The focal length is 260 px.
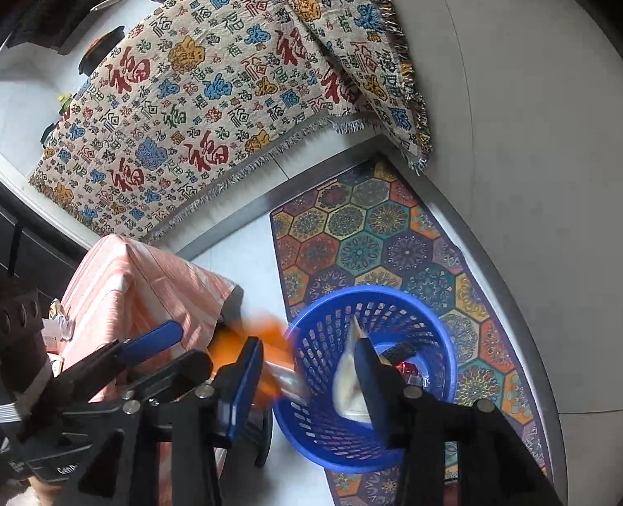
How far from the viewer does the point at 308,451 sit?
252mm

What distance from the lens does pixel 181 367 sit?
0.10m

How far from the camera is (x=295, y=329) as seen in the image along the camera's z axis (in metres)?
0.36

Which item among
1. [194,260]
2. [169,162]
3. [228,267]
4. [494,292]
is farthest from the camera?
[194,260]

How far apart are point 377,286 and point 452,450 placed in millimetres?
386

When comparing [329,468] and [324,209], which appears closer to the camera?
[329,468]

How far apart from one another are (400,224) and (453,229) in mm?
149

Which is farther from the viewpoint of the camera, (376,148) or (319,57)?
(376,148)

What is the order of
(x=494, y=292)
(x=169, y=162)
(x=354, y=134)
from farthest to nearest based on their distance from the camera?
(x=354, y=134) > (x=169, y=162) > (x=494, y=292)

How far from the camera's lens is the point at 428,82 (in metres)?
0.31

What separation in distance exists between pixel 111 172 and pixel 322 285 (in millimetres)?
737

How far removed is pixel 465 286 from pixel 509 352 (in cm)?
18.6

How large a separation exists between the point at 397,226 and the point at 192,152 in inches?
24.25

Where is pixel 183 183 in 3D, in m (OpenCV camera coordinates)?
(-0.394, -0.224, 0.706)

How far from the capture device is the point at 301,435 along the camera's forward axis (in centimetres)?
28.5

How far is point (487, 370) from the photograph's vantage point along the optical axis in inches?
15.27

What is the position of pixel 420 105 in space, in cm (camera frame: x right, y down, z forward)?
(19.0, -26.3, 36.4)

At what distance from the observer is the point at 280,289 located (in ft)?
2.42

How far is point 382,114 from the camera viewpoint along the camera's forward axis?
467 millimetres

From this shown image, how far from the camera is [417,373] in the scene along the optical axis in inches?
16.62

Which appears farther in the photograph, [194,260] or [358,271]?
[194,260]

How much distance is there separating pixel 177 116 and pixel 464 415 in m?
0.76

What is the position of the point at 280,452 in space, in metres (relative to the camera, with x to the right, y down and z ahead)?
(-0.073, 0.481, 0.478)
